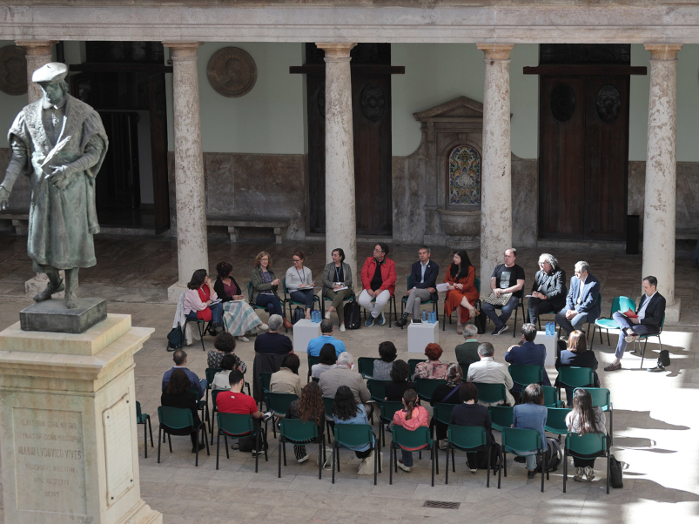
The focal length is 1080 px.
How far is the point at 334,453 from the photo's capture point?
10312 millimetres

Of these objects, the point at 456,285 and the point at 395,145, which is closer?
the point at 456,285

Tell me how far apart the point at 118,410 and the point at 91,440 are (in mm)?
363

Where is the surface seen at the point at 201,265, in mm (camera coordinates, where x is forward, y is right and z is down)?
(16237, -2221, 59)

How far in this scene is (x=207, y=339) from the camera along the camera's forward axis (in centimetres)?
1493

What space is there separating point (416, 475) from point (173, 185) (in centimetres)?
1115

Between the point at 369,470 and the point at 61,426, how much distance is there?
380 cm

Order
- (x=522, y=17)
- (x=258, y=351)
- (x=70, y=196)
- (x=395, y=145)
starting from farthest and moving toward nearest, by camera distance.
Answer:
(x=395, y=145), (x=522, y=17), (x=258, y=351), (x=70, y=196)

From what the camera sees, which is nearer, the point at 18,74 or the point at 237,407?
the point at 237,407

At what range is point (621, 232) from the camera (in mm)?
19045

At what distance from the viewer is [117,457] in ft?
25.3

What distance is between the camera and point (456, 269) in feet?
48.1

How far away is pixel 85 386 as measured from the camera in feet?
24.1

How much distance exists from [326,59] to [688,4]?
16.0ft

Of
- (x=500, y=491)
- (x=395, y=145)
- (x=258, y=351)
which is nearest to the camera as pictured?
(x=500, y=491)

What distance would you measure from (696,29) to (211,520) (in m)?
8.90

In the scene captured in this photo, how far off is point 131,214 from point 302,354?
896 centimetres

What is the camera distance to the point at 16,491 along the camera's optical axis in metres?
7.61

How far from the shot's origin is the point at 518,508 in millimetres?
9658

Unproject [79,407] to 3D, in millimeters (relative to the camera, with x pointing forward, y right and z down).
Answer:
(7399, -1847, 998)

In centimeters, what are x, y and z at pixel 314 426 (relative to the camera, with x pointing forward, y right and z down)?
(1033, -33, 157)

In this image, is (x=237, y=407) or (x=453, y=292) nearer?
(x=237, y=407)

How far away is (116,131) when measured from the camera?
76.2 ft
